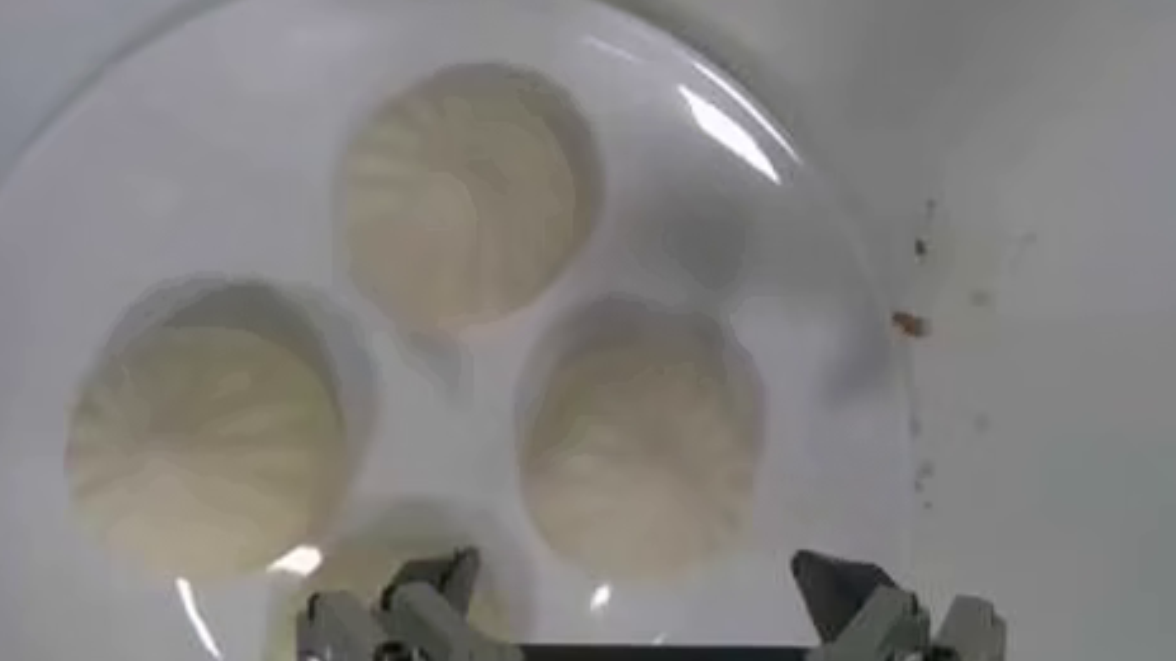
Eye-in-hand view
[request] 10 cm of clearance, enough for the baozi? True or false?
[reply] true
